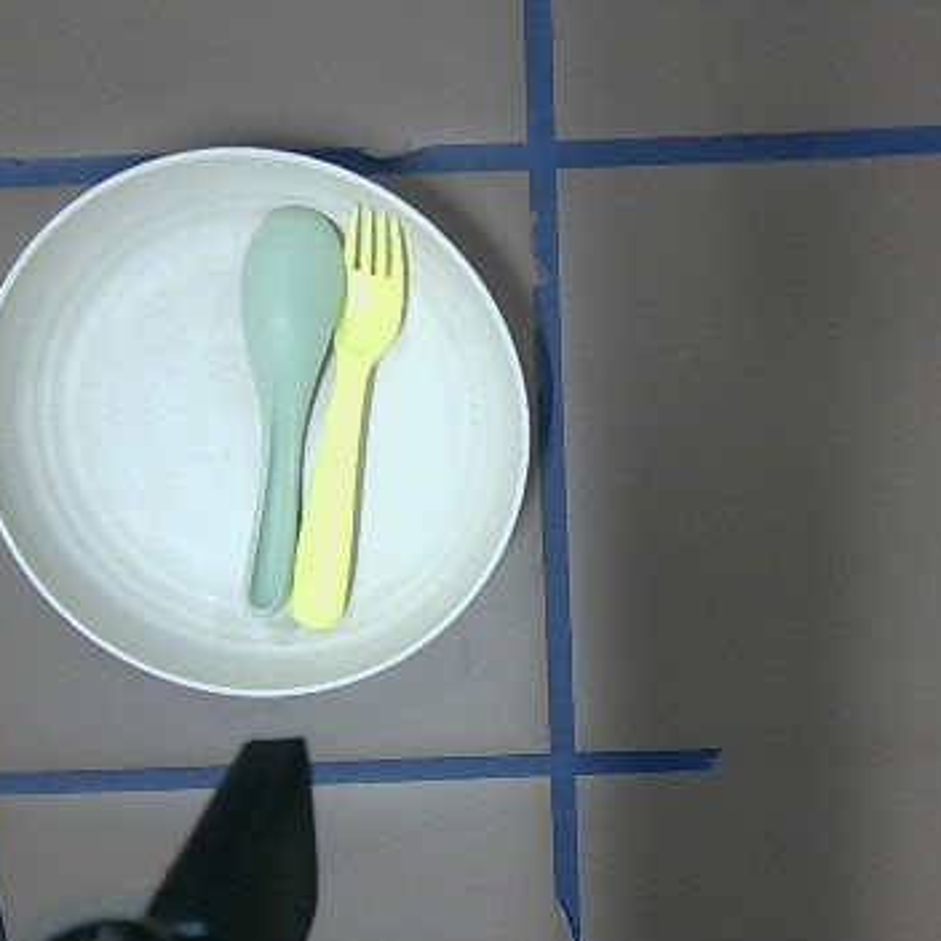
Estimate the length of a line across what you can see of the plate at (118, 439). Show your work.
Physical size ≈ 20.2 cm
Edge pixels: (249, 151), (249, 693)
Size in pixels = 693 - 151 = 542 px
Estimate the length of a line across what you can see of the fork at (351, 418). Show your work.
Physical size ≈ 15.5 cm
Edge pixels: (318, 629), (384, 214)
Size in pixels = √((384 - 318)² + (629 - 214)²) = 420 px
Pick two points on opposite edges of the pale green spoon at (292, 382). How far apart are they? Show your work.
Physical size ≈ 13.1 cm
Edge pixels: (292, 209), (292, 562)
Size in pixels = 562 - 209 = 353 px
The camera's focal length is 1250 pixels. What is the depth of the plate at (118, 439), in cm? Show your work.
Depth = focal length · physical size / size in pixels = 1250 · 20.2 / 542 = 46.6 cm
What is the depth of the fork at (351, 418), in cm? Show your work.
Depth = focal length · physical size / size in pixels = 1250 · 15.5 / 420 = 46.1 cm
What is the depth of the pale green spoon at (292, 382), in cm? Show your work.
Depth = focal length · physical size / size in pixels = 1250 · 13.1 / 353 = 46.4 cm
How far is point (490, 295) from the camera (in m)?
0.465
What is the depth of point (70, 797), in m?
0.506
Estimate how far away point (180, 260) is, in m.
0.458
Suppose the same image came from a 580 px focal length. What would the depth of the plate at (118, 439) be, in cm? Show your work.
Depth = focal length · physical size / size in pixels = 580 · 20.2 / 542 = 21.6 cm
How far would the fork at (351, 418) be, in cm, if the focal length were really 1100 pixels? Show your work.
Depth = focal length · physical size / size in pixels = 1100 · 15.5 / 420 = 40.6 cm
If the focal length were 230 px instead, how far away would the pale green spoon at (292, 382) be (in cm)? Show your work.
Depth = focal length · physical size / size in pixels = 230 · 13.1 / 353 = 8.5 cm
